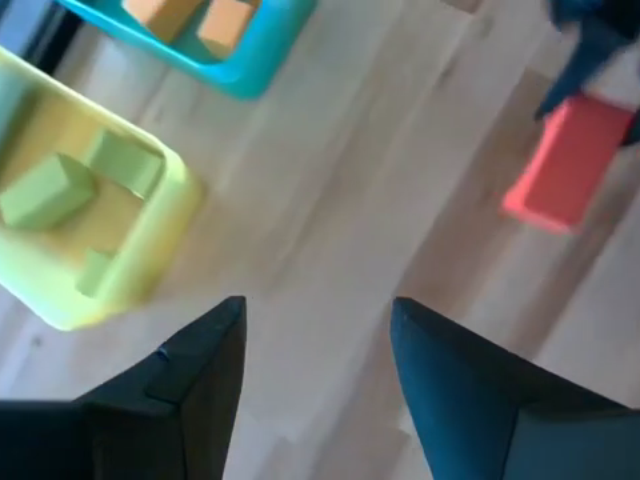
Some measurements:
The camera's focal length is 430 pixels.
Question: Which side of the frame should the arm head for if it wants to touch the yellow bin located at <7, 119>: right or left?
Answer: left

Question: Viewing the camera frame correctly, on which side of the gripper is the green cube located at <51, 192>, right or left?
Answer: left

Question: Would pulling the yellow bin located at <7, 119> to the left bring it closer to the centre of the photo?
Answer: no

